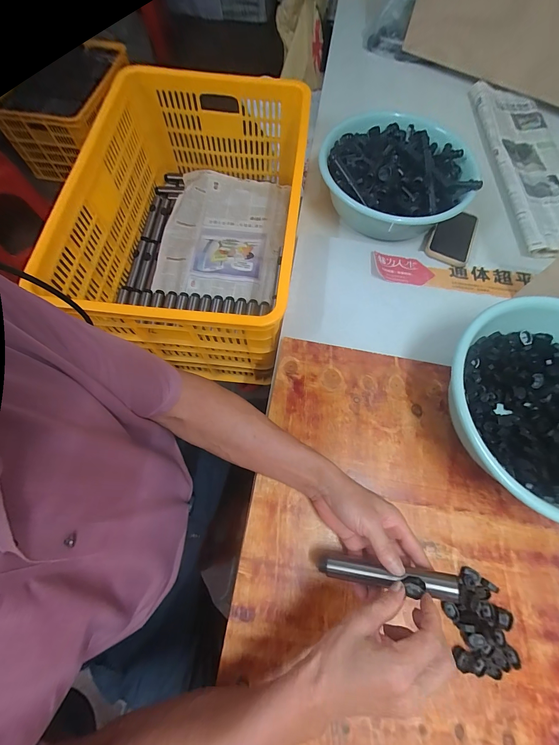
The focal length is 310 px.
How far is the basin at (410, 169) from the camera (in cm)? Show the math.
Endpoints: (321, 176), (479, 176)
Physical span: about 31.8 cm
Span in pixels = 479 - 321 = 158 px
Distance from the camera = focal length * physical span / span in pixels = 310 * 31.8 / 158 = 62.4 cm
